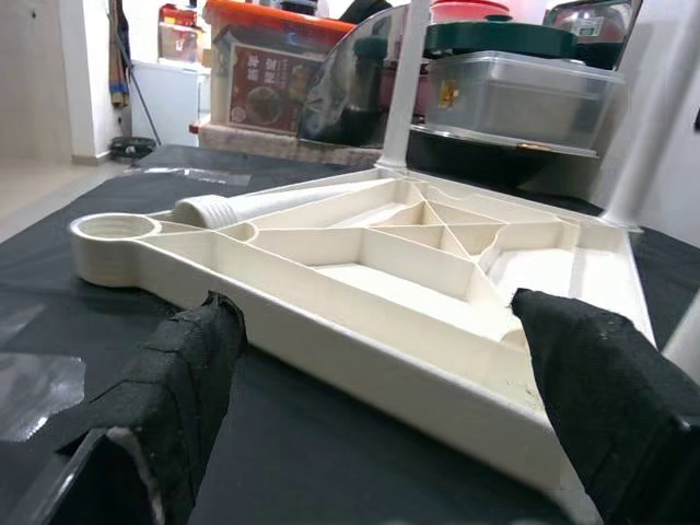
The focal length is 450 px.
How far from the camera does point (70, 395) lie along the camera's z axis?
0.197m

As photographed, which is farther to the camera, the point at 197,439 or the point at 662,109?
the point at 662,109

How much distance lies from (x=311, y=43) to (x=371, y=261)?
896mm

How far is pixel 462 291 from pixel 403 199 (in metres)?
0.296

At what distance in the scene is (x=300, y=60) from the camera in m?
1.084

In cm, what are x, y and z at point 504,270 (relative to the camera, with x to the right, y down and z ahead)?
(12.8, 0.9, 38.2)

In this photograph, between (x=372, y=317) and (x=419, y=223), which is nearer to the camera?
(x=372, y=317)

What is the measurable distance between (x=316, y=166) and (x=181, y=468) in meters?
0.752

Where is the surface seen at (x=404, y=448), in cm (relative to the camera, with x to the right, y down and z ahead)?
(2.1, 8.3, 19.5)

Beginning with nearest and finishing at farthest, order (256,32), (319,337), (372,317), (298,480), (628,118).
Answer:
(298,480) → (319,337) → (372,317) → (628,118) → (256,32)

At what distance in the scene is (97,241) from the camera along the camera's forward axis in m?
0.273

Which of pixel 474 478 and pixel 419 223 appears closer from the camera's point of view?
pixel 474 478

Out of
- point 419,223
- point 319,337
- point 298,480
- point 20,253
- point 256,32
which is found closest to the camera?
point 298,480

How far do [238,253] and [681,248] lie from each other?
0.655 m

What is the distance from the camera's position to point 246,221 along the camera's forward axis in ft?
1.026

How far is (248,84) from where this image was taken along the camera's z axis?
42.96 inches

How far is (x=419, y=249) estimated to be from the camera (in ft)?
1.069

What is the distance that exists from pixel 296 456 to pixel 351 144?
42.14 inches

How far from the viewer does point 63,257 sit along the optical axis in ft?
1.036

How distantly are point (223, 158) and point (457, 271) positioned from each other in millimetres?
530

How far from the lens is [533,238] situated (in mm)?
465

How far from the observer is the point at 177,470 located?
6.9 centimetres

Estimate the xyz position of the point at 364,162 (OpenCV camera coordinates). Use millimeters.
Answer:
(24, -250, 1145)
